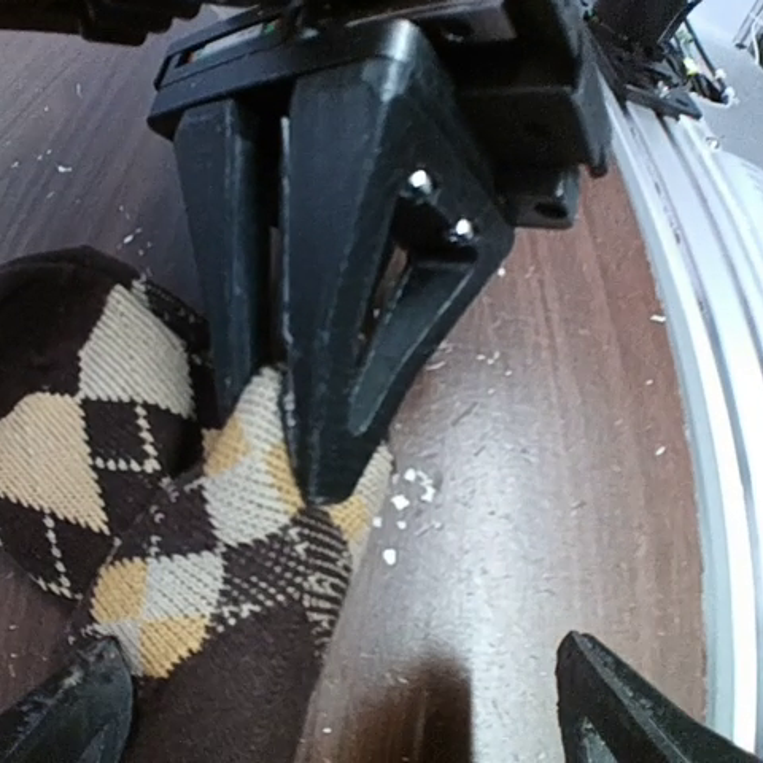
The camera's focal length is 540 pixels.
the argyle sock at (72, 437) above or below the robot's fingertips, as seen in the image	Above
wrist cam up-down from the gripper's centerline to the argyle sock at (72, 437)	Up 2.7 centimetres
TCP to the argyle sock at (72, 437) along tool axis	4.0 centimetres
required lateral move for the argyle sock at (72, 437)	Left
